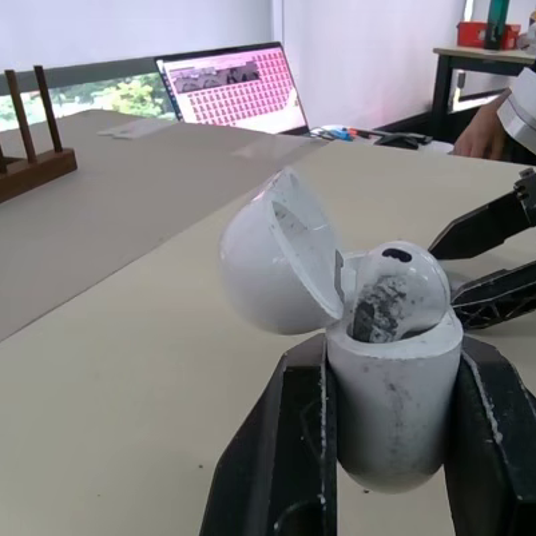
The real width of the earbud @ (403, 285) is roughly 1.4 centimeters.
